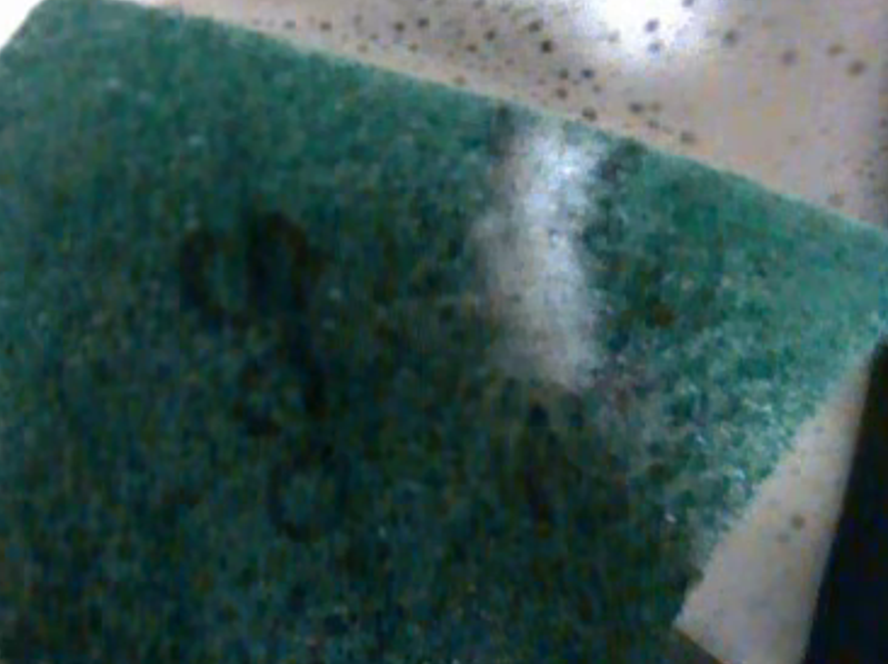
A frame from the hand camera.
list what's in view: green fibrous pad, pale speckled surface, dark object at the right edge
how far to the green sponge at (360,442) from the fingertips
(in millimeters) 38
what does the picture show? A blurry close-up of a rough green pad with a whitish streak across part of it, over a light surface with dark specks.
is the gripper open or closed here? can't tell from this view
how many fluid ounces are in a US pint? There are 16 US fluid ounces in a US pint.
